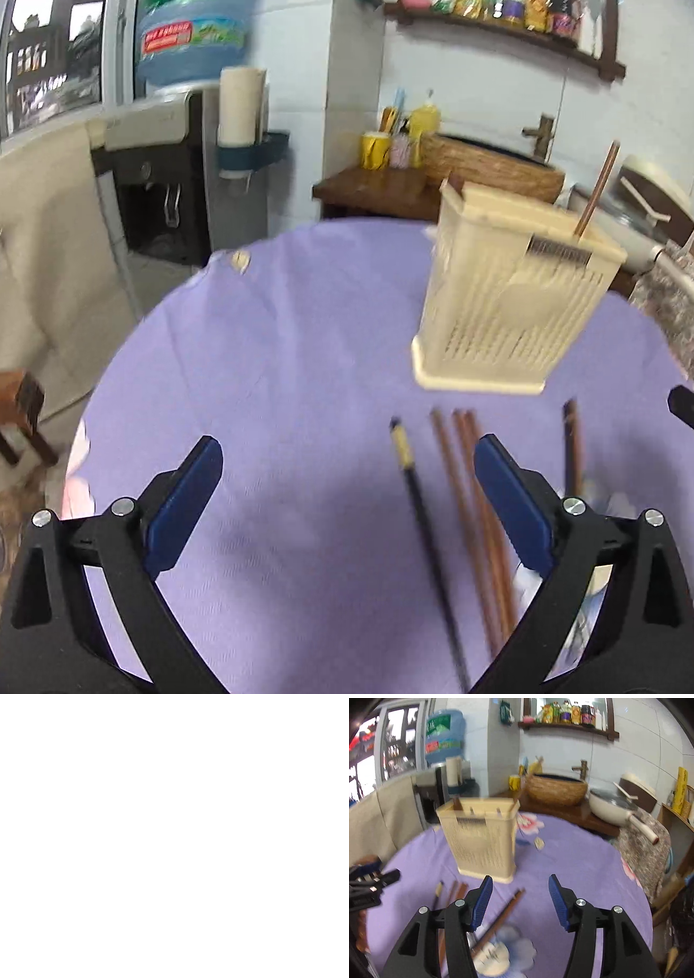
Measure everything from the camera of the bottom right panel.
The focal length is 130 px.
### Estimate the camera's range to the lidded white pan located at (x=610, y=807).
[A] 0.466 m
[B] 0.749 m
A

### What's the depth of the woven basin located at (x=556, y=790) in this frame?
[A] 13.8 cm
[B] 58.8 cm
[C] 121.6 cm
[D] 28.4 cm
B

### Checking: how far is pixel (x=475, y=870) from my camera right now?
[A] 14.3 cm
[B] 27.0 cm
B

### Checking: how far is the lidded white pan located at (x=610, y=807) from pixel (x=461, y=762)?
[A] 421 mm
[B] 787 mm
B

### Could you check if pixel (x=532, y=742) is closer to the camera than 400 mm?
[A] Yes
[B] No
B

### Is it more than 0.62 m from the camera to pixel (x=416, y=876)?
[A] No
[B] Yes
A

